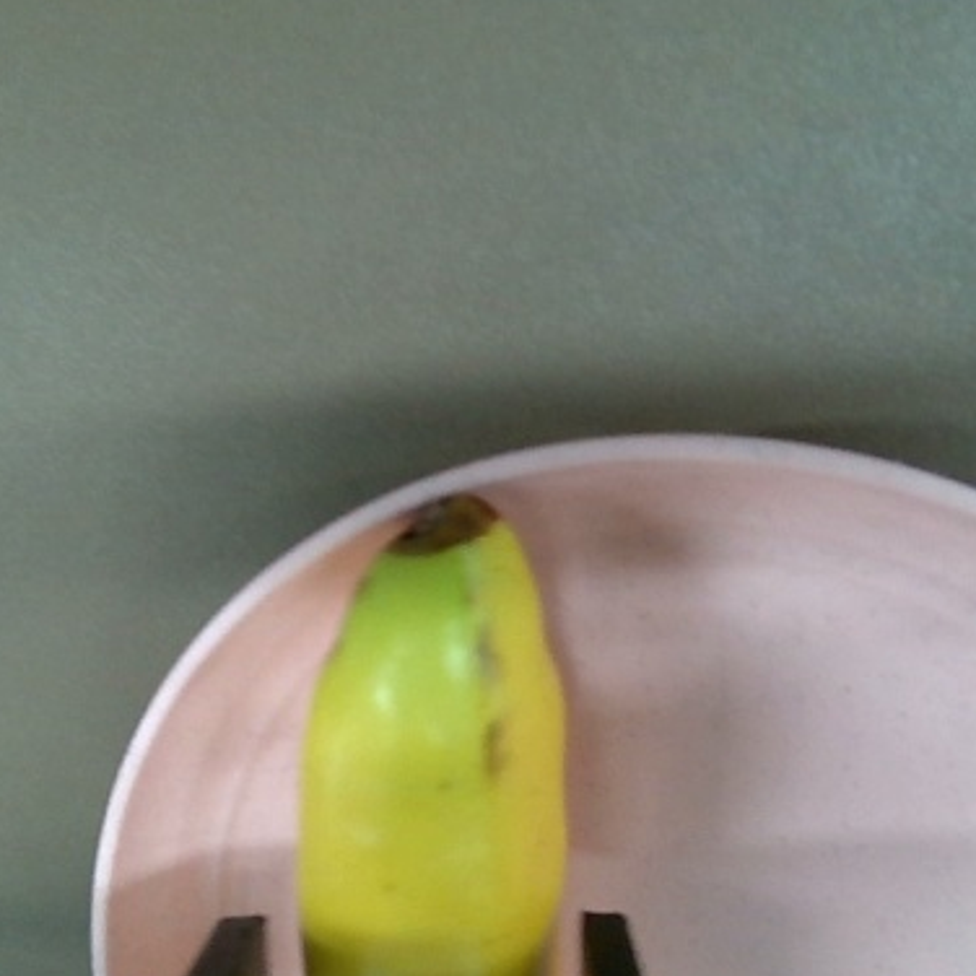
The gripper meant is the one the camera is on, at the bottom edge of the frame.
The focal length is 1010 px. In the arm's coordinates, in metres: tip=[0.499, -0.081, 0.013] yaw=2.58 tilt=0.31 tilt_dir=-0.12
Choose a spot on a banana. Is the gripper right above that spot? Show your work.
Banana: pixel (439, 831)
Going straight down, the gripper lands at: (420, 964)
Gap right in the picture ≈ 0.012 m
Gap up in the picture ≈ 0.037 m
Picture right, in the arm's axes = (cos(yaw), sin(yaw)) = (cos(2.58), sin(2.58)) = (-0.846, 0.533)
Picture up, in the arm's axes = (-sin(yaw), cos(yaw)) = (-0.533, -0.846)
Move = gap right · picture right + gap up · picture up = 0.012 · (-0.846, 0.533) + 0.037 · (-0.533, -0.846) = (-0.030, -0.025) m
New position = tip + move = (0.499, -0.081) + (-0.030, -0.025) = (0.469, -0.106) m
Distance to move = √((-0.030)² + (-0.025)²) = 0.039 m
Lined up (within 0.02 m)? 0.039 ≥ 0.02, so no
